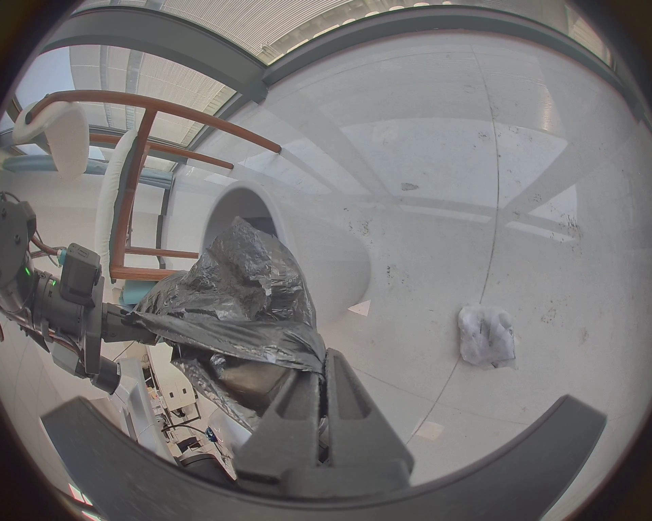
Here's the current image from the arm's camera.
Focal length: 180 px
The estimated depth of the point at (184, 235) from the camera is 114.7 centimeters.
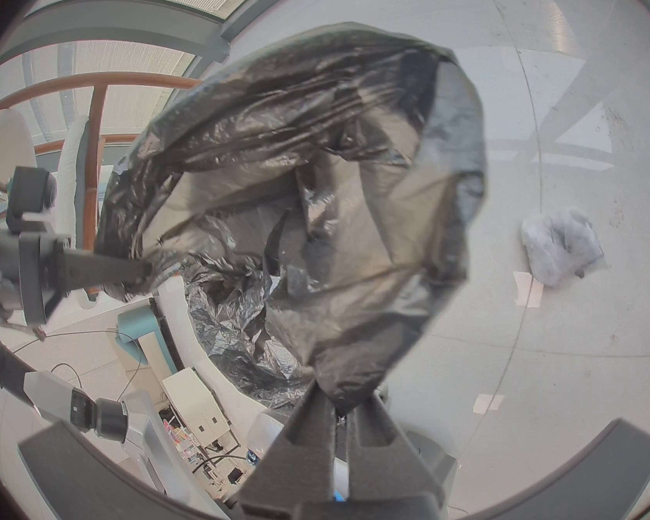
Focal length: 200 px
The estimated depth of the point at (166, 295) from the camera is 161.0 centimeters.
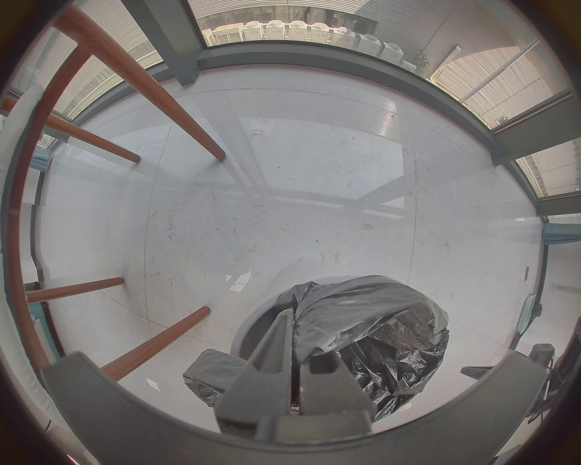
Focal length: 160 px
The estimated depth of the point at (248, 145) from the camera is 38.3 centimeters.
